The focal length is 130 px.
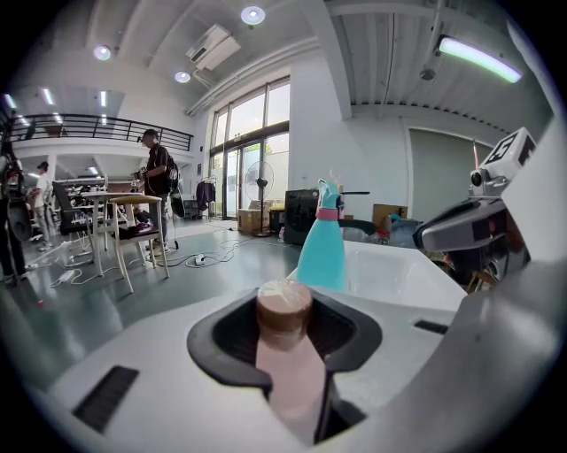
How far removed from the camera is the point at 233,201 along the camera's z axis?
437.0 cm

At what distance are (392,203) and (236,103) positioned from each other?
19.031ft

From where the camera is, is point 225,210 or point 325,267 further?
point 225,210

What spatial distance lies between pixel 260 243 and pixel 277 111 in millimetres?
3718

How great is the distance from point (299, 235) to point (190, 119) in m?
6.940

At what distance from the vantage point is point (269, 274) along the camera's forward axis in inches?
49.93

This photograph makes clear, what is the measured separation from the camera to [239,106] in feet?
12.470

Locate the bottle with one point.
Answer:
[285, 310]

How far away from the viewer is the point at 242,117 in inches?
149.00

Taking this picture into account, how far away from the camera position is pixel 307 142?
8.414 feet

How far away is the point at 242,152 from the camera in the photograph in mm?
3907

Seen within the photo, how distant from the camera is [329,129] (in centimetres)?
230.7

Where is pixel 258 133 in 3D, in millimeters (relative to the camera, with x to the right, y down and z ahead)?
(-714, -2684, 3459)

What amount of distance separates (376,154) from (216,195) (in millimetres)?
5084

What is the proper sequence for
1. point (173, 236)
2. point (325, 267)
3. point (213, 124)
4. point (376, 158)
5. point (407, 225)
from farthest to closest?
point (213, 124)
point (173, 236)
point (376, 158)
point (407, 225)
point (325, 267)

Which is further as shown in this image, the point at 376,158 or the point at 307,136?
the point at 307,136

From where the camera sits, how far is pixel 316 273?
0.193 m

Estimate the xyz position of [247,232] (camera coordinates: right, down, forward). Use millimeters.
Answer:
(-768, 178, 2881)
